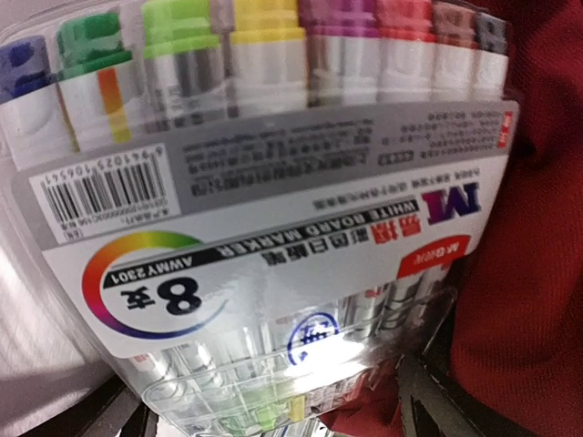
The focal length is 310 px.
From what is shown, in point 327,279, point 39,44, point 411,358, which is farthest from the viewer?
point 411,358

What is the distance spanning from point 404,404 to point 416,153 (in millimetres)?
86

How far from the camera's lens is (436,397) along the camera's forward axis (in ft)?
0.22

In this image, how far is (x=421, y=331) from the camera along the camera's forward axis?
0.09 metres

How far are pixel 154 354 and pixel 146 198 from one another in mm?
39

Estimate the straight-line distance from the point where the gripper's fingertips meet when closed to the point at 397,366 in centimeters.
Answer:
4.0

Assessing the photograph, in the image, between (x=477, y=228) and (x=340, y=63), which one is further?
(x=477, y=228)

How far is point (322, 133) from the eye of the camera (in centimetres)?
4.5

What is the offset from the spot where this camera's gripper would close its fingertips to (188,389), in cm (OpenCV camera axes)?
(-2.6, -0.4, -2.2)

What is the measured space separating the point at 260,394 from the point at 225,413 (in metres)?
0.02

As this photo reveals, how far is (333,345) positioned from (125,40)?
79 mm

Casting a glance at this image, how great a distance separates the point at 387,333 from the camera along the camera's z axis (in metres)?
0.08

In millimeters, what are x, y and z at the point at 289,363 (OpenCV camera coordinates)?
(1, 40, 75)

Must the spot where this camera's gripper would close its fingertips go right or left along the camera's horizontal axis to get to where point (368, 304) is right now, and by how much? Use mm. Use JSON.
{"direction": "right", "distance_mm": 19}

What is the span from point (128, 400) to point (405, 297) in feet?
0.26

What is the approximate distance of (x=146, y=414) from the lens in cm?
7.8

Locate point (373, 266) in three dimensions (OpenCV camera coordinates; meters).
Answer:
(0.018, 0.011, 0.061)

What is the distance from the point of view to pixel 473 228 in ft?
0.21

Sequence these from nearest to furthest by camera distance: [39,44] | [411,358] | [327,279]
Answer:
1. [39,44]
2. [327,279]
3. [411,358]

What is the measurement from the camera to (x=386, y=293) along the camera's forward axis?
0.07 meters

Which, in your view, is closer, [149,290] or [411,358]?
[149,290]

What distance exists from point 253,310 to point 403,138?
4.2cm

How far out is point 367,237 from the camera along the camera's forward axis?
0.184 feet

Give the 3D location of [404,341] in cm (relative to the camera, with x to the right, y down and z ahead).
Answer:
(3.7, 4.0, 8.6)

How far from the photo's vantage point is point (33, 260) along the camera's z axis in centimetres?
4.7

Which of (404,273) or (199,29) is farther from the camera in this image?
(404,273)
